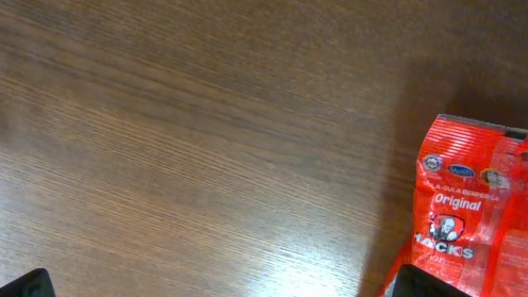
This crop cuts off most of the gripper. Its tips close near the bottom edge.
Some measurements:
Operator: Work out how far left or right the red crinkly plastic snack packet is from the claw.
A) left: 0.149 metres
B) right: 0.149 metres
Robot: B
Operator: Tell me the along-axis distance from the gripper's tips to the red crinkly plastic snack packet.
A) 0.085 metres
B) 0.133 metres
C) 0.208 metres
Robot: A
